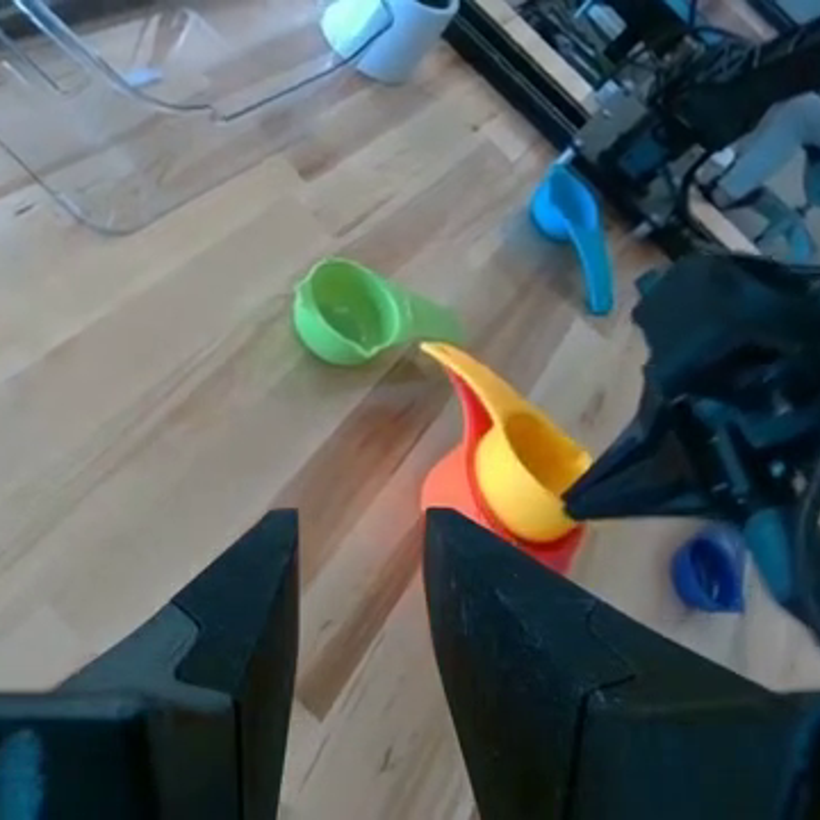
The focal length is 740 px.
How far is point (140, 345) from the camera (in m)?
0.401
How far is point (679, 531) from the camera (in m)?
0.548
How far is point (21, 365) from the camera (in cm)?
36.3
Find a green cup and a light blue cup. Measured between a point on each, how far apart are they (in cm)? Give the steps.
Green cup: pixel (361, 317), depth ≈ 47.2 cm
Light blue cup: pixel (563, 203), depth ≈ 64.4 cm
Difference in the image plane ≈ 22.8 cm
Depth difference = 64.4 - 47.2 = 17.2 cm
Distance = √(difference in the image plane² + depth difference²) = √(22.8² + 17.2²) = 28.6 cm
